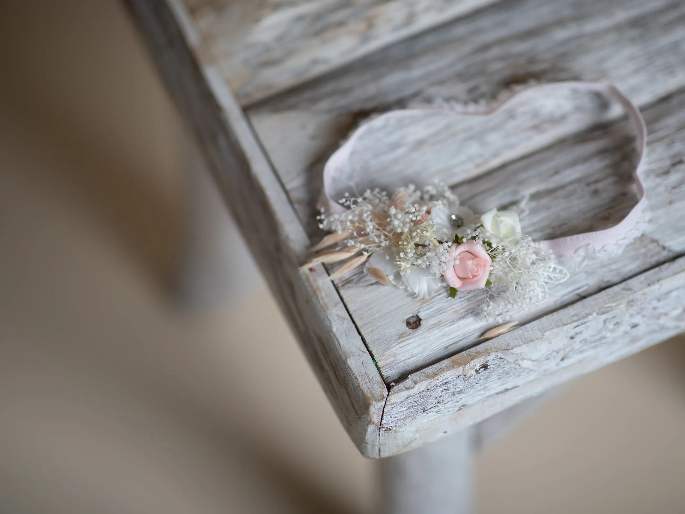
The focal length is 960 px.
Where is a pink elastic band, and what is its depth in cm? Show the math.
Location: (555, 244)
Edges: (325, 163), (640, 179)
Size in pixels = √((640 − 325)² + (179 − 163)²) = 315 px
Physical size ≈ 14.4 cm
Depth = focal length × physical size / size in pixels = 960 × 14.4 / 315 = 43.9 cm
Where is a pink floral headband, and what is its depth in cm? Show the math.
Location: (453, 230)
Edges: (320, 225), (641, 227)
Size in pixels = √((641 − 320)² + (227 − 225)²) = 321 px
Physical size ≈ 14.4 cm
Depth = focal length × physical size / size in pixels = 960 × 14.4 / 321 = 43.1 cm
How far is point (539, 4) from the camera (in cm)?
53.6
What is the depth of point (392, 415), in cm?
40.5
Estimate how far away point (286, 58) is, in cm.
52.3
